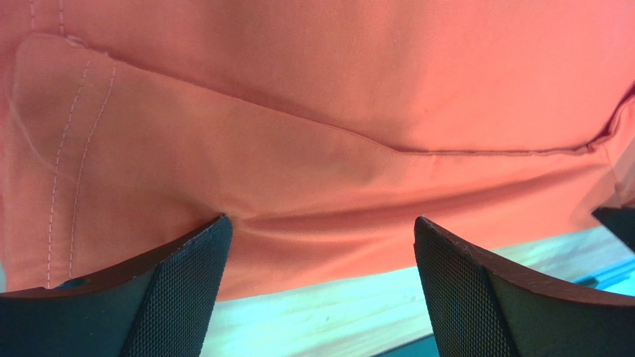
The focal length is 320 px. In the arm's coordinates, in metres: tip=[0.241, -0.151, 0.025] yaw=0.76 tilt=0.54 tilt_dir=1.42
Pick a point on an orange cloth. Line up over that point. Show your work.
Orange cloth: at (329, 118)
Where the gripper would land: (305, 202)
Gap right in the image ≈ 0.015 m
Gap up in the image ≈ 0.041 m
Image right, in the arm's axes = (cos(yaw), sin(yaw)) = (cos(0.76), sin(0.76)) = (0.725, 0.689)
Image up, in the arm's axes = (-sin(yaw), cos(yaw)) = (-0.689, 0.725)
Move = gap right * image right + gap up * image up = 0.015 * (0.725, 0.689) + 0.041 * (-0.689, 0.725) = (-0.017, 0.040) m
New position = tip + move = (0.241, -0.151) + (-0.017, 0.040) = (0.224, -0.111) m
Distance to move = sqrt((-0.017)^2 + 0.040^2) = 0.043 m
Already lined up (within 0.02 m)? 0.043 >= 0.02, so no
